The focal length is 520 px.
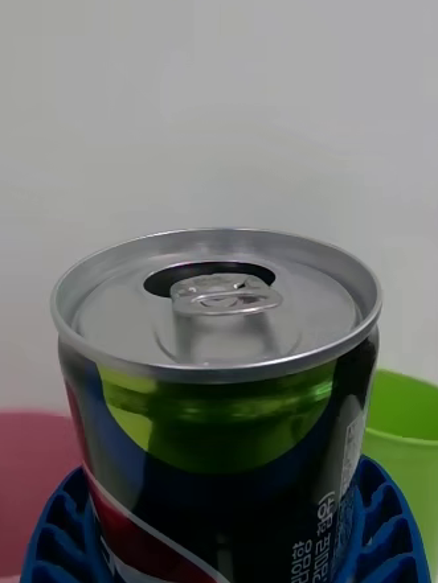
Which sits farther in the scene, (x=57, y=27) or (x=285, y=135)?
(x=285, y=135)

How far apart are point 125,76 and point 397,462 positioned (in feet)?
1.171

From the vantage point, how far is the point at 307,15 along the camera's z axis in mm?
438

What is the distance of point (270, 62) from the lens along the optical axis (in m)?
0.429

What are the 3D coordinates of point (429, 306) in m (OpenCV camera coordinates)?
(0.258, 0.018, 0.629)

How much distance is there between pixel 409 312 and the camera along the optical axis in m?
0.611

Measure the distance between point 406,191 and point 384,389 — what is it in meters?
0.214

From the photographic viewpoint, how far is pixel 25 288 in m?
0.366

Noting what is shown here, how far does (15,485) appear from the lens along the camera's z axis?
371 mm

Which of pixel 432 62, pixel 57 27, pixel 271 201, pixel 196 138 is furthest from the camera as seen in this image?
pixel 432 62

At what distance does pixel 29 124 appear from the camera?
1.125ft

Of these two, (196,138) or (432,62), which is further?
(432,62)

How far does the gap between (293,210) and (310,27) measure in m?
0.157

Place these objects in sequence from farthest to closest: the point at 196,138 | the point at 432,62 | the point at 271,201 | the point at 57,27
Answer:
1. the point at 432,62
2. the point at 271,201
3. the point at 196,138
4. the point at 57,27

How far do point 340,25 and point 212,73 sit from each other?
142mm

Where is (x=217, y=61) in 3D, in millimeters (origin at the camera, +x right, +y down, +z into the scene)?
(-1, -179, 404)

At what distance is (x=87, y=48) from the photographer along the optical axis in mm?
352

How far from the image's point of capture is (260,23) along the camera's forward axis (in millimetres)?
415

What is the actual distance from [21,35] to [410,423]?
0.489m

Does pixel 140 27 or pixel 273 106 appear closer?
pixel 140 27

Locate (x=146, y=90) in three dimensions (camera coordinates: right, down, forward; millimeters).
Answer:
(-53, -146, 378)

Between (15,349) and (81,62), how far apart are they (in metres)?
0.204

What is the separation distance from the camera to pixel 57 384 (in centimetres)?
39.7
